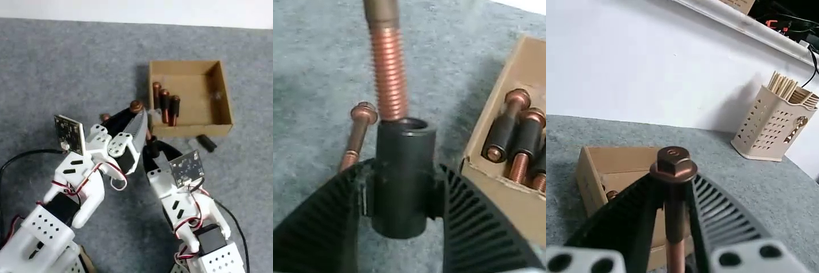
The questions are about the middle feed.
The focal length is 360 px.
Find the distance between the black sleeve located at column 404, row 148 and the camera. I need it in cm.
10.8 cm.
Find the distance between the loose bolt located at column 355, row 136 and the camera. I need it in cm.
25.1 cm.
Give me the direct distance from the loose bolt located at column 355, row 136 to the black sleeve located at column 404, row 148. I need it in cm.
Best guess: 14.9 cm.
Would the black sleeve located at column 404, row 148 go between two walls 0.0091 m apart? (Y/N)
N
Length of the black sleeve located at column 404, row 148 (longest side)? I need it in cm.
3.9 cm, roughly.
